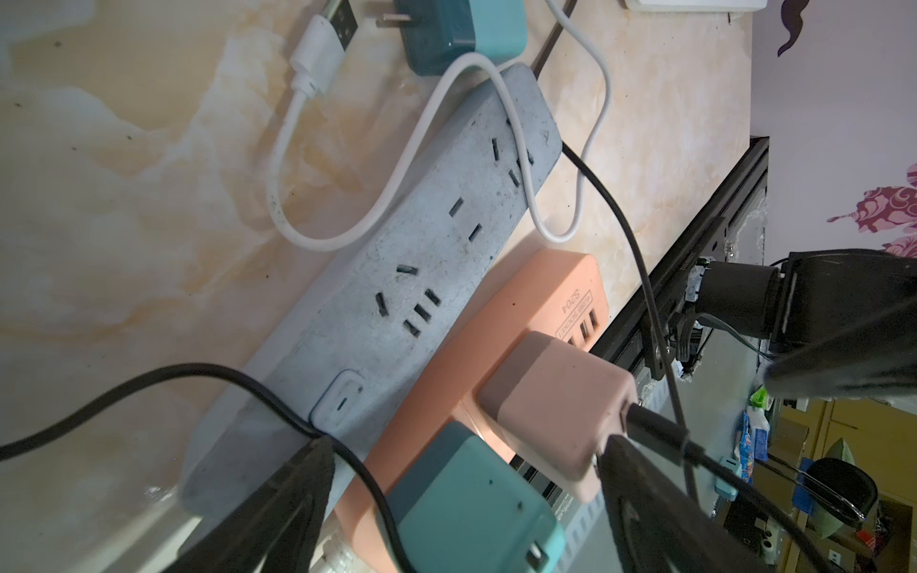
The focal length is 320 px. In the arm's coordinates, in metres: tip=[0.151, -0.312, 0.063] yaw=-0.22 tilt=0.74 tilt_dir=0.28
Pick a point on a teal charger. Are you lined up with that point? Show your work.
Teal charger: at (450, 28)
Spot straight below the gripper: (415, 419)
Gap right in the image ≈ 0.017 m
Gap up in the image ≈ 0.126 m
Image right, in the arm's axes = (cos(yaw), sin(yaw)) = (cos(-0.22), sin(-0.22)) = (0.976, -0.218)
Image up, in the arm's axes = (-sin(yaw), cos(yaw)) = (0.218, 0.976)
Move = gap right × image right + gap up × image up = 0.017 × (0.976, -0.218) + 0.126 × (0.218, 0.976) = (0.044, 0.119) m
New position = tip + move = (0.151, -0.312) + (0.044, 0.119) = (0.195, -0.193) m
Distance to move = √(0.044² + 0.119²) = 0.127 m
Lined up (within 0.02 m)? 0.127 ≥ 0.02, so no
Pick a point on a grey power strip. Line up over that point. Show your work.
Grey power strip: at (351, 347)
Spot straight below the gripper: (415, 419)
Gap right in the image ≈ -0.022 m
Gap up in the image ≈ 0.031 m
Image right, in the arm's axes = (cos(yaw), sin(yaw)) = (cos(-0.22), sin(-0.22)) = (0.976, -0.218)
Image up, in the arm's axes = (-sin(yaw), cos(yaw)) = (0.218, 0.976)
Move = gap right × image right + gap up × image up = -0.022 × (0.976, -0.218) + 0.031 × (0.218, 0.976) = (-0.015, 0.035) m
New position = tip + move = (0.151, -0.312) + (-0.015, 0.035) = (0.136, -0.277) m
Distance to move = √((-0.015)² + 0.035²) = 0.038 m
Lined up before the move (within 0.02 m)? 0.038 ≥ 0.02, so no
